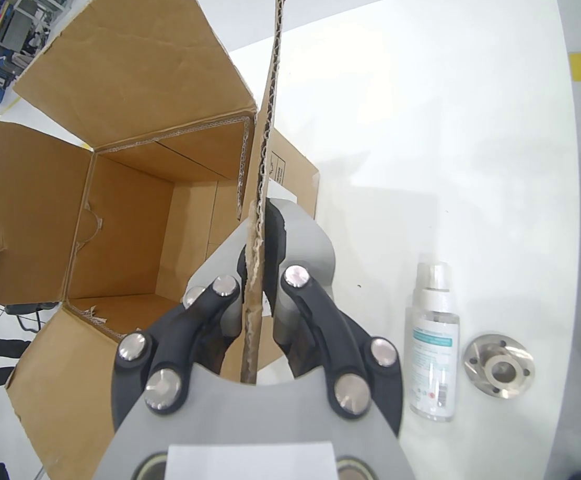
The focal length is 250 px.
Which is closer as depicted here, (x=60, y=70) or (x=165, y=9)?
(x=165, y=9)

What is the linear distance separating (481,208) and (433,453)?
25.1 cm

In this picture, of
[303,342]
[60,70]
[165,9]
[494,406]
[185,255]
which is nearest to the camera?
[303,342]

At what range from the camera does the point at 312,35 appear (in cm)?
37.1

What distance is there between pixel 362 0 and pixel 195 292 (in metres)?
1.459

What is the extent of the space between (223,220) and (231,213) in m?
0.018

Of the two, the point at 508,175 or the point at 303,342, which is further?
the point at 508,175

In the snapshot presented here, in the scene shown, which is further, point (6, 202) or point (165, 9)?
point (6, 202)

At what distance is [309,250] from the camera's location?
99mm

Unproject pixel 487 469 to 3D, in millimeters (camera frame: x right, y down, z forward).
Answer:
(187, 217, 241)

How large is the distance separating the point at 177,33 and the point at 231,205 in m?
0.255

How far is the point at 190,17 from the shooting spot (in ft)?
0.462

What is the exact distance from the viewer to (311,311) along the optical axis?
79 millimetres

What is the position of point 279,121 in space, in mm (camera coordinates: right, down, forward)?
(-19, -186, 384)

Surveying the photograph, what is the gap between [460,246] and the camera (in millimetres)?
273

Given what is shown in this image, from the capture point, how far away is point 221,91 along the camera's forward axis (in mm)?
197

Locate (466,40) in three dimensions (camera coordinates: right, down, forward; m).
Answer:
(0.209, -0.233, 0.279)

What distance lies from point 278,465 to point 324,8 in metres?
1.548

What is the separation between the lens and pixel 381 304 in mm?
301

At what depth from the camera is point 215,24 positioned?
1.399 m

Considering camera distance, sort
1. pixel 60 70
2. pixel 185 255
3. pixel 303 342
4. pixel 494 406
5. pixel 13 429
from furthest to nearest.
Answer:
pixel 13 429, pixel 185 255, pixel 494 406, pixel 60 70, pixel 303 342

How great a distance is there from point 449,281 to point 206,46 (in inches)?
12.08

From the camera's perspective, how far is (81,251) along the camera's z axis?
1.072 feet
